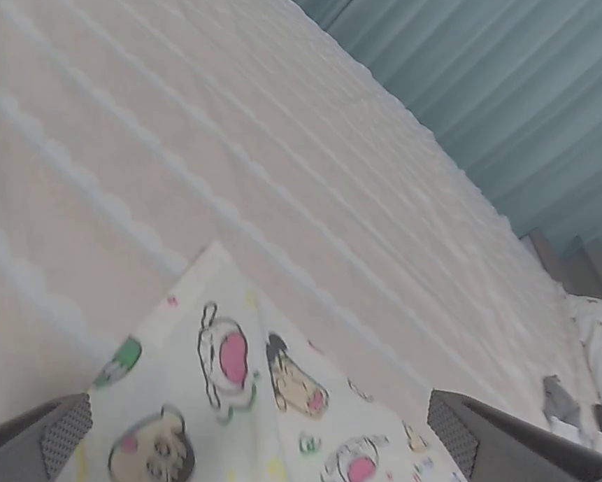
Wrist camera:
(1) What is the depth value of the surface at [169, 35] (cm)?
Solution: 38.6 cm
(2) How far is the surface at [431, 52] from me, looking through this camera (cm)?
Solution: 113.8 cm
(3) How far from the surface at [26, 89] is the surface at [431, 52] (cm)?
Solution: 126.0 cm
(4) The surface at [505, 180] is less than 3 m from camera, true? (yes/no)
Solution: Yes
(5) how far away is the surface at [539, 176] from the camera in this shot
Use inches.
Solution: 53.5 in
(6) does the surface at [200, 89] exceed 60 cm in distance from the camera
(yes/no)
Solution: No
